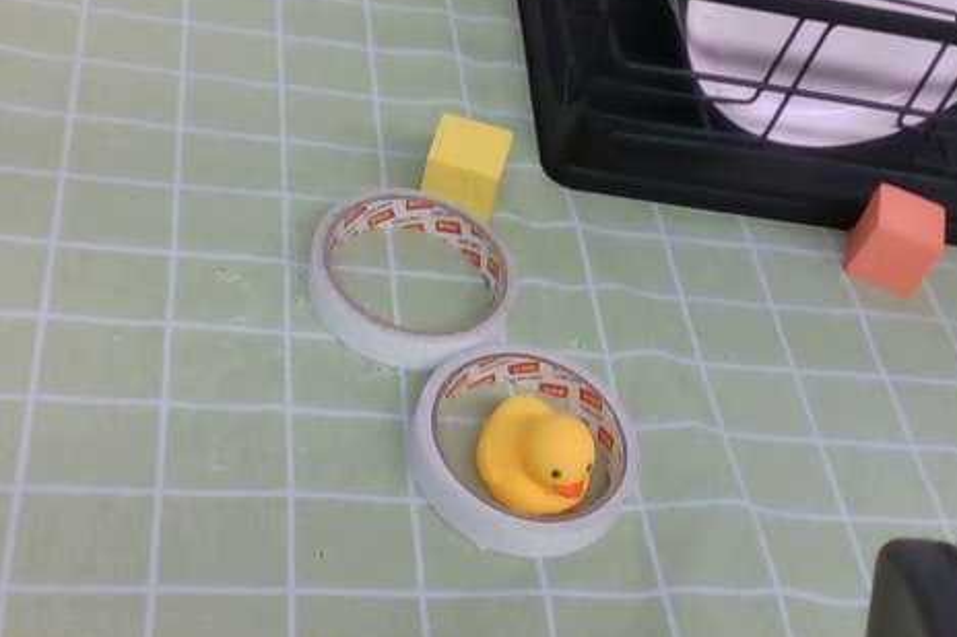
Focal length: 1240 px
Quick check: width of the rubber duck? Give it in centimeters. 4.9
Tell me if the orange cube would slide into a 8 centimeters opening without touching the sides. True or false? true
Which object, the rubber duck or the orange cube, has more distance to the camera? orange cube
